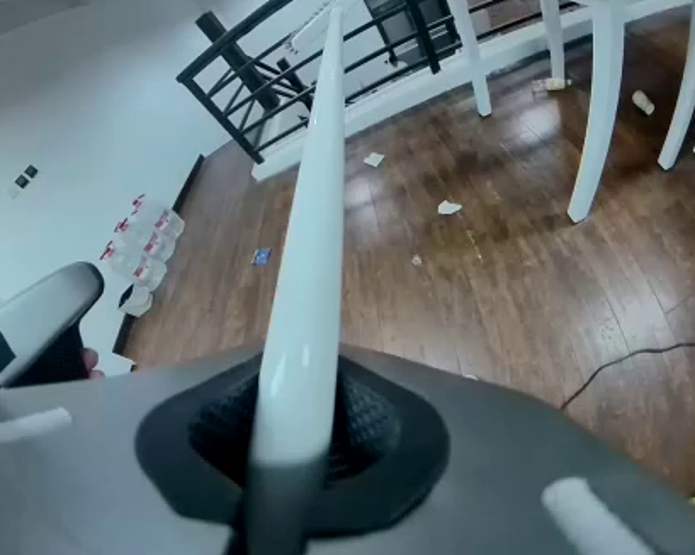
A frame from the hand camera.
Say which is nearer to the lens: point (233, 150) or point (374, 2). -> point (233, 150)
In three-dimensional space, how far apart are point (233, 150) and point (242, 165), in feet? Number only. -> 2.0
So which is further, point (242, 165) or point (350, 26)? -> point (350, 26)
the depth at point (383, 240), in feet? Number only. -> 3.6
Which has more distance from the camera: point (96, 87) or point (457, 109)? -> point (96, 87)
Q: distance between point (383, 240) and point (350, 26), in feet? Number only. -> 20.9
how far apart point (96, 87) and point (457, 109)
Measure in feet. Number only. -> 11.7
